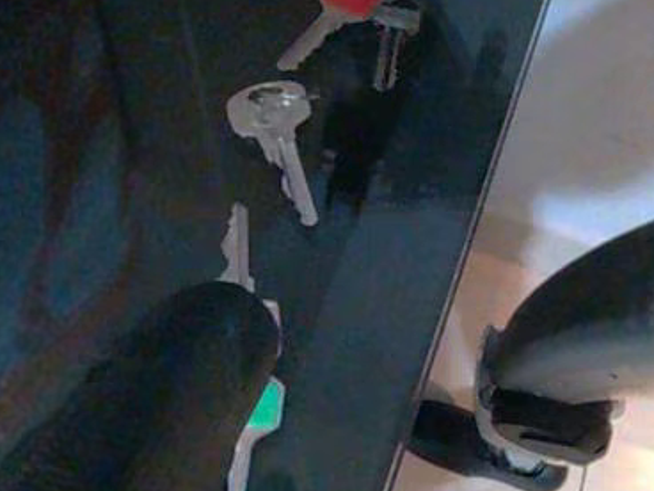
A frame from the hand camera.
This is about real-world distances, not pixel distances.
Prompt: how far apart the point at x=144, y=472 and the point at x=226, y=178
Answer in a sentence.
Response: It comes to 0.177 m.

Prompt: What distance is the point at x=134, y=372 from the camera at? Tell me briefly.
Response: Somewhere near 0.077 m.

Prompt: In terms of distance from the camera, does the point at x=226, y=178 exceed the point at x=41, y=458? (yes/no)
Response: Yes

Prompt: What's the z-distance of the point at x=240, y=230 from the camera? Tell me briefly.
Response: 0.231 m, roughly.

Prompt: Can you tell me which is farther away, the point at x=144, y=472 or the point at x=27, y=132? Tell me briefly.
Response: Farther: the point at x=27, y=132

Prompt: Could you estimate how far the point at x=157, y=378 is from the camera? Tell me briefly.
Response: Close to 0.077 m.

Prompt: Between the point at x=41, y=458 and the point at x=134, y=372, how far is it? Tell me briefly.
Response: 0.013 m or so.

